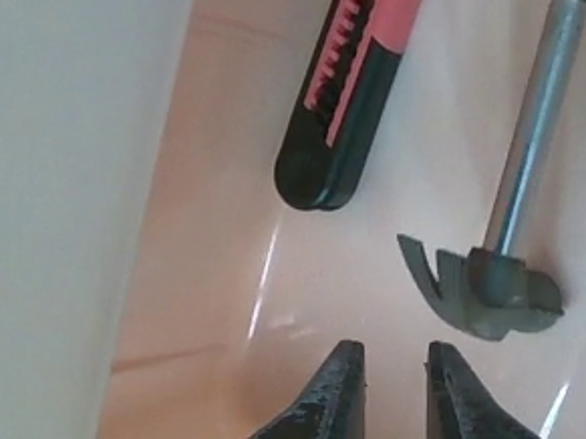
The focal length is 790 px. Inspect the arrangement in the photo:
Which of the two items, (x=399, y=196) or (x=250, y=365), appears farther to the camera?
(x=250, y=365)

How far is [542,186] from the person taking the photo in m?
0.218

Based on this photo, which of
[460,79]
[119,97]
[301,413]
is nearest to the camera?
[301,413]

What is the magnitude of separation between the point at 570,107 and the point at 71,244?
0.142 m

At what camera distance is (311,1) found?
0.826ft

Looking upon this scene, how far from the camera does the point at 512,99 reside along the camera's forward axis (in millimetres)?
222

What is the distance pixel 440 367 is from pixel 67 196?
0.210 ft

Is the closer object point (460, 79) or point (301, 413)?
point (301, 413)

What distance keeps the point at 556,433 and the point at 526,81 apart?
4.03 inches

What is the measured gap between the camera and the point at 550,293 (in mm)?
213

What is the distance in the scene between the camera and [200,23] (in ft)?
0.748

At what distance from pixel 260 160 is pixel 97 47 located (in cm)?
14.6

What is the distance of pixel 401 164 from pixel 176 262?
7.8 centimetres

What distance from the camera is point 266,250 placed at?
0.914ft

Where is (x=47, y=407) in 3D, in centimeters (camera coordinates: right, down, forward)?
(-4.2, 3.3, 14.1)

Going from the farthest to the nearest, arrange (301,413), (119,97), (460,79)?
(460,79) → (119,97) → (301,413)

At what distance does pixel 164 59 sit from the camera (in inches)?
5.17

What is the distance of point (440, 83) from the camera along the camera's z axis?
23.6cm

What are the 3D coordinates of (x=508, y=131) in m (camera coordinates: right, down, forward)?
(0.063, -0.025, 0.224)

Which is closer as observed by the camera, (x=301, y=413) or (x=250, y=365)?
(x=301, y=413)

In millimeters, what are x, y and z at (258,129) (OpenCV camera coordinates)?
(-10, -29, 260)

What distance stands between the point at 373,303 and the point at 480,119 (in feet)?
0.226

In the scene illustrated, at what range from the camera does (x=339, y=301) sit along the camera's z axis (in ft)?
0.867
